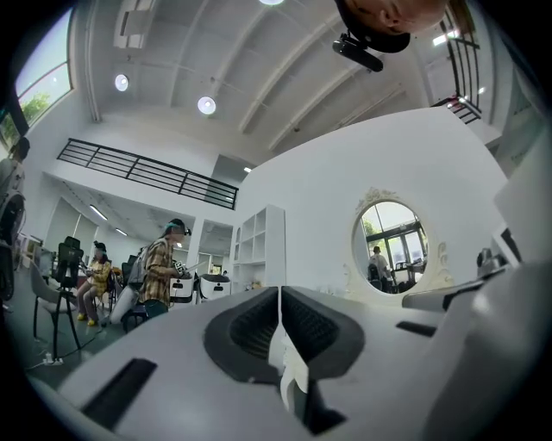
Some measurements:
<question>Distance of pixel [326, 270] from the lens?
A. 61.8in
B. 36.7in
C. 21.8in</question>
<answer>B</answer>
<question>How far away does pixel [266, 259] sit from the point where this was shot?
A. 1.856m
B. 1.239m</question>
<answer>B</answer>
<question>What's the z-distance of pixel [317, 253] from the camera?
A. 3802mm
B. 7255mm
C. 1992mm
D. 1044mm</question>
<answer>D</answer>
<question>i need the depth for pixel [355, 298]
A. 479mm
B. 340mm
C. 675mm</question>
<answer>C</answer>
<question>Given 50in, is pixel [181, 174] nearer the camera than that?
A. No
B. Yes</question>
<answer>A</answer>
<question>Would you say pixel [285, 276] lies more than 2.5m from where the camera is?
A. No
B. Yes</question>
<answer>A</answer>
